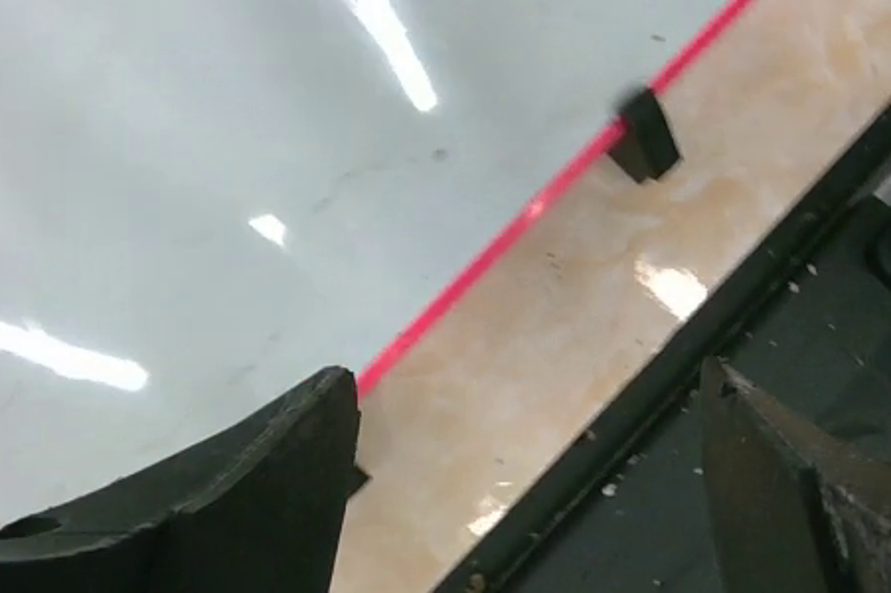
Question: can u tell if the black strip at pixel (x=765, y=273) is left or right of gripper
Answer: Hmm, right.

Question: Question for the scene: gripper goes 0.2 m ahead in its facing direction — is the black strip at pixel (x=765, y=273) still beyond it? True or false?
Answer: false

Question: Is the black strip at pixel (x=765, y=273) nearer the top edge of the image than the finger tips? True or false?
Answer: True.

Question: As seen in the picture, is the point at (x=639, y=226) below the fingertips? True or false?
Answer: False.

